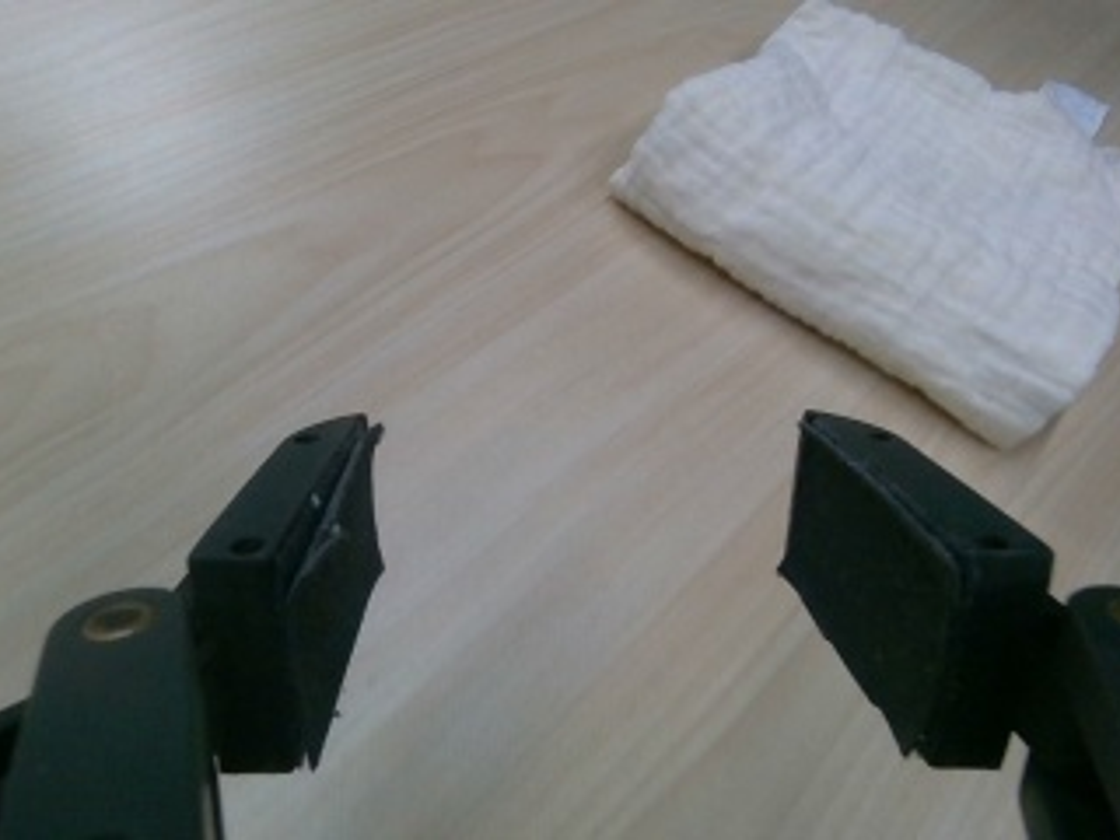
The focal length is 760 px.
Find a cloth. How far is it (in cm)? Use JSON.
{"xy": [911, 201], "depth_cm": 23.9}
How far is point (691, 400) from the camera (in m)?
0.213
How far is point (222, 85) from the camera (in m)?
0.255
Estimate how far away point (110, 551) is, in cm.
16.8
